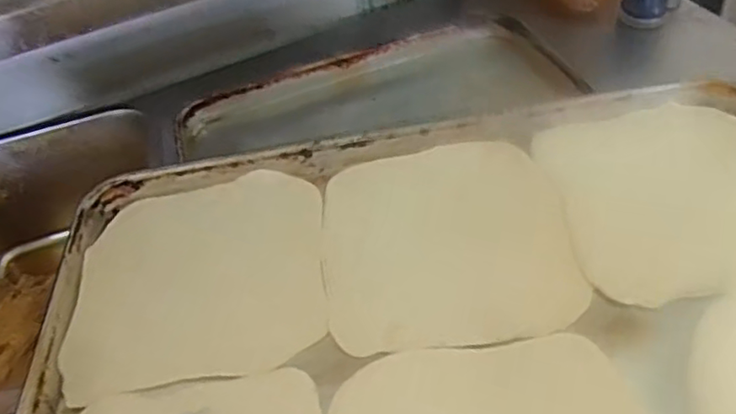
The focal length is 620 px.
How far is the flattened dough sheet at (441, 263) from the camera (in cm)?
48.9
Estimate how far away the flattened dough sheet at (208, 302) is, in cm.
48.9
